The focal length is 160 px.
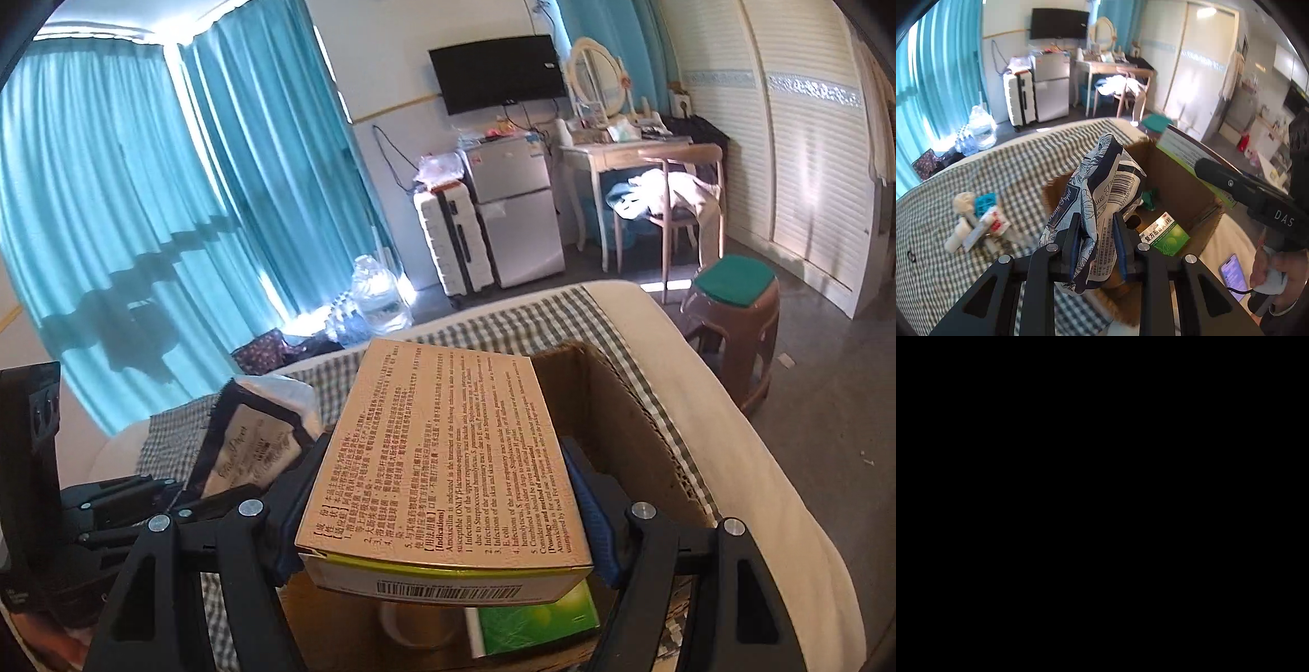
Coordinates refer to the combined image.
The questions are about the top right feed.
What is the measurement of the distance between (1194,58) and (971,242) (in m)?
2.537

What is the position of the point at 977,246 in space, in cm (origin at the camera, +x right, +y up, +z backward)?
(-27.2, -15.8, -26.2)

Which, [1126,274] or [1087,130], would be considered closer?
[1126,274]

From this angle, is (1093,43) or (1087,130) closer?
(1087,130)

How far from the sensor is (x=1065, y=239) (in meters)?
0.081

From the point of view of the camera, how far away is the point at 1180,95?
5.908 ft

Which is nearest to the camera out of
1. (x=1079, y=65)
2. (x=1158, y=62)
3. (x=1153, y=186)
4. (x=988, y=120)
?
(x=1153, y=186)

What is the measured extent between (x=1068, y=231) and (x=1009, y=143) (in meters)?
0.485

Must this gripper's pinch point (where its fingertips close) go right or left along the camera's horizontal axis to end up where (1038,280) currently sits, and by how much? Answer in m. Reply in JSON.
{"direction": "left", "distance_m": 0.023}

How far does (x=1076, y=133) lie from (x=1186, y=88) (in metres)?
2.042

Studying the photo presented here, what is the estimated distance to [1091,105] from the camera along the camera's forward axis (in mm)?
1879

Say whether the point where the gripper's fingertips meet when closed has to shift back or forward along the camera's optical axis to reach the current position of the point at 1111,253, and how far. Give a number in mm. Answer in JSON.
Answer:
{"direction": "back", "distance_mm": 24}

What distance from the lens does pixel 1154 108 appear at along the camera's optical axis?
7.478ft

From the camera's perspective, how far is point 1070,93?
1965mm

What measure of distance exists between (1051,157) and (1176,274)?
16.65 inches

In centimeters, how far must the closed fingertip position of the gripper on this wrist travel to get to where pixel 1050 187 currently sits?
12.1

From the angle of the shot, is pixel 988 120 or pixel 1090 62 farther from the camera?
pixel 1090 62

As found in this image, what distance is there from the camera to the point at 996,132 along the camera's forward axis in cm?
154.0

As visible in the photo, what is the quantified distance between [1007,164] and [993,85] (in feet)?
5.570

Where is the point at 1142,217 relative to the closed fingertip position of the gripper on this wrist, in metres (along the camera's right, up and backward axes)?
(0.105, -0.058, -0.218)

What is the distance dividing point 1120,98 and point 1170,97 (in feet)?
3.446

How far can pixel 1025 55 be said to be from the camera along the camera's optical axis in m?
1.299

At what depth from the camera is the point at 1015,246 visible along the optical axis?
29.0 centimetres

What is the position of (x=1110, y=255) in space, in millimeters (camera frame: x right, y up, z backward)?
(10, -57, -106)

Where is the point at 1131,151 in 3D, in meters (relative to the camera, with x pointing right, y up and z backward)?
(0.072, 0.052, -0.319)

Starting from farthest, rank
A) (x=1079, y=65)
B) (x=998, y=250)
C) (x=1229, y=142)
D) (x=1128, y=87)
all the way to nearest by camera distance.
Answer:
(x=1229, y=142) → (x=1079, y=65) → (x=1128, y=87) → (x=998, y=250)

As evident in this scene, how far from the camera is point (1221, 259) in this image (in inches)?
11.37
